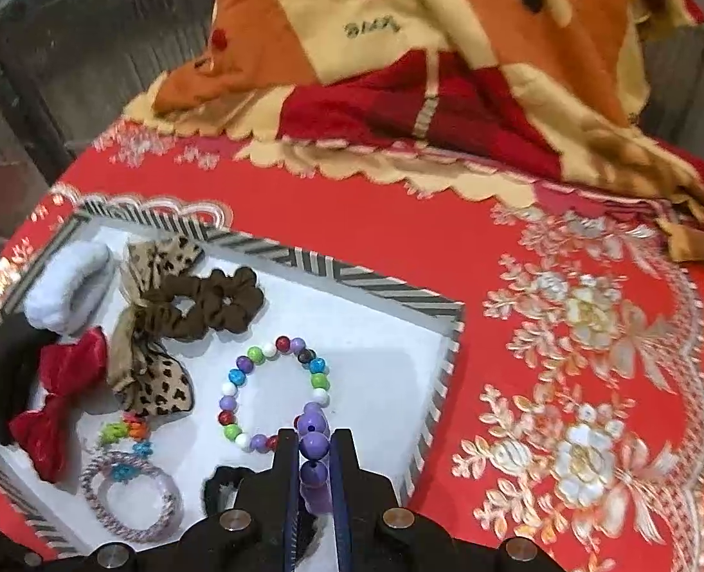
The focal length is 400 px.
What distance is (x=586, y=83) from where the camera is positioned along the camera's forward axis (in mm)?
325

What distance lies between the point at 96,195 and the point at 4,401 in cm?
24.7

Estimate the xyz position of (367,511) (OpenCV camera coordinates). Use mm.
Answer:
(5, 50, 78)

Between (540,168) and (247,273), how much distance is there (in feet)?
0.910

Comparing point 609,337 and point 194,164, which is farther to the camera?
point 194,164

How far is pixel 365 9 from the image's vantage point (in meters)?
0.360

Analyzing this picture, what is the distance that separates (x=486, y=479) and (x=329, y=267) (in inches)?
6.04

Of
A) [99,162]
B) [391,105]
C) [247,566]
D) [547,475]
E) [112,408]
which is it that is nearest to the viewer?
[247,566]

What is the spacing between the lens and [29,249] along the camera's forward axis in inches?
12.24

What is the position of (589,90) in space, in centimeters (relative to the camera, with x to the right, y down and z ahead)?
(25.3, -21.3, 32.6)

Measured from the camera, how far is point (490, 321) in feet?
0.826

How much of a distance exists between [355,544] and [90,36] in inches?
38.25

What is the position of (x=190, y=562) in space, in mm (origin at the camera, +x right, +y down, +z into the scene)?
(-29, 50, 55)

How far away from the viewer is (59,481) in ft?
0.600

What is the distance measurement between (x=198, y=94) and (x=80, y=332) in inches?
12.49

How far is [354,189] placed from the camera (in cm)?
32.8

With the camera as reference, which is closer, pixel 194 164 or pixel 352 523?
pixel 352 523

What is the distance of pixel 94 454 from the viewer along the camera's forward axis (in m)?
0.195

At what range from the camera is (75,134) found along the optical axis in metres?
0.855

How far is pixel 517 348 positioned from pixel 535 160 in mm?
193

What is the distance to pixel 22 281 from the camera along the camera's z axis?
245mm

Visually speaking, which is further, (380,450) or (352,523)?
(380,450)

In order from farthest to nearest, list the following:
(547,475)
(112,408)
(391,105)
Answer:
(391,105), (112,408), (547,475)
